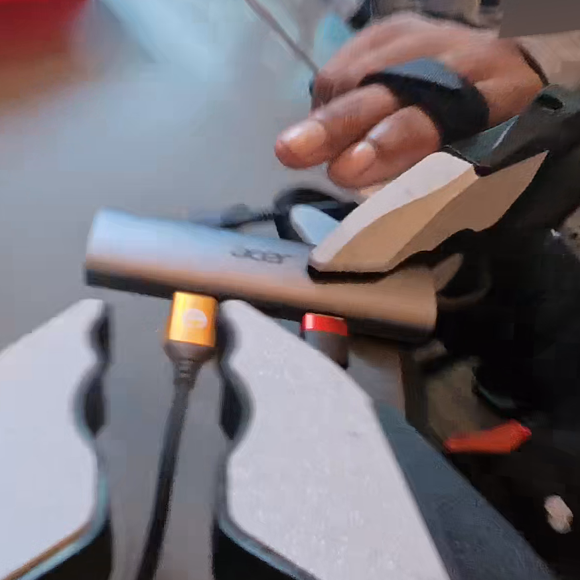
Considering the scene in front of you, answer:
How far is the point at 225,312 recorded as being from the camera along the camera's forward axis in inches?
4.71

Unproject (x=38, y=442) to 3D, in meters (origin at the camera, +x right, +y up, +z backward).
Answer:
(-0.040, -0.024, -0.076)

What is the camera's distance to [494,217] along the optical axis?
214 mm

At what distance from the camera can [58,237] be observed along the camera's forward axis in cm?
23.7

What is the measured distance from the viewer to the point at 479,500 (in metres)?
0.082

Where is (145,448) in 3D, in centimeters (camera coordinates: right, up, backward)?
(-6.2, -6.9, -21.5)

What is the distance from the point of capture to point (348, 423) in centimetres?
9.2

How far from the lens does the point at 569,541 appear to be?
0.330 metres

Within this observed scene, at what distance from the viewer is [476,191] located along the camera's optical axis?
18.9 centimetres

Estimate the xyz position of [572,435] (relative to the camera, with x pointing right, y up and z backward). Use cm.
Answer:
(17.8, -10.1, -39.9)

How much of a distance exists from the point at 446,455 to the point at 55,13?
41.5 centimetres

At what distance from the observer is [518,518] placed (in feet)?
1.157

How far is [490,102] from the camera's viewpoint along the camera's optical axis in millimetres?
227
